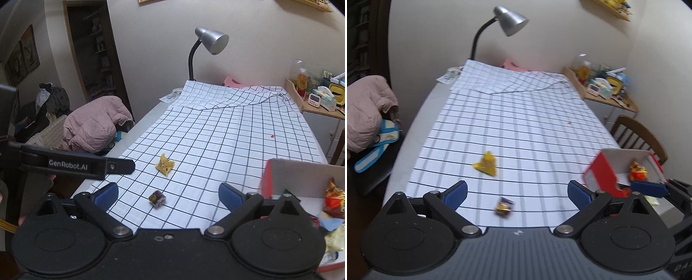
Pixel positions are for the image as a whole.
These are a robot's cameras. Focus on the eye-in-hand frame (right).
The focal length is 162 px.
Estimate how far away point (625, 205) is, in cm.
6.9
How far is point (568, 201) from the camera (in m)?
0.36
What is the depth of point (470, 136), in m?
0.46
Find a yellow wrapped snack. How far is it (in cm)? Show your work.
Location: (486, 165)
Endpoints: (481, 158), (496, 174)
Apparent size = √((496 - 481)² + (174 - 158)²) = 22 px
Real size ≈ 5.2 cm
Depth = focal length × real size / apparent size = 162 × 5.2 / 22 = 38.3 cm
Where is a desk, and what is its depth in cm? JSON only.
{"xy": [519, 121], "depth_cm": 56.5}
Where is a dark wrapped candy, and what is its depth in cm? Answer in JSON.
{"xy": [504, 207], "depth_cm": 29.5}
